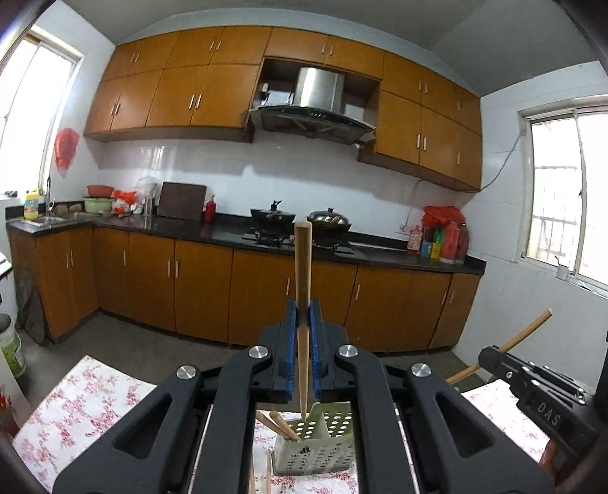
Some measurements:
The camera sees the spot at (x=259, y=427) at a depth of 33.2cm.
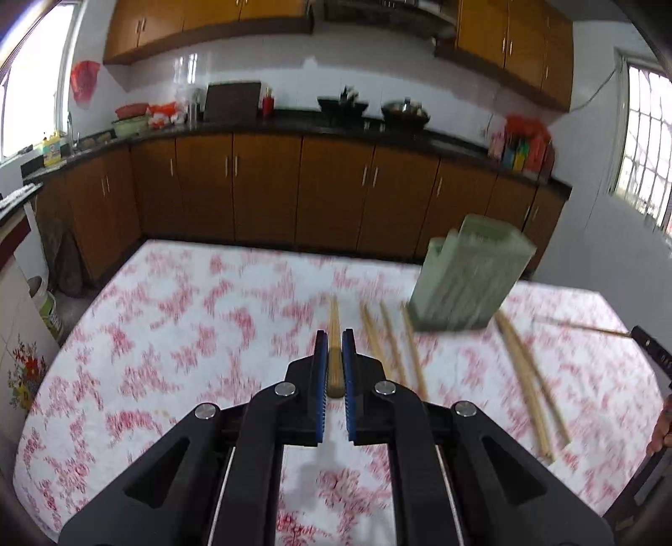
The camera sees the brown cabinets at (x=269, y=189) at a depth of 135.3cm.
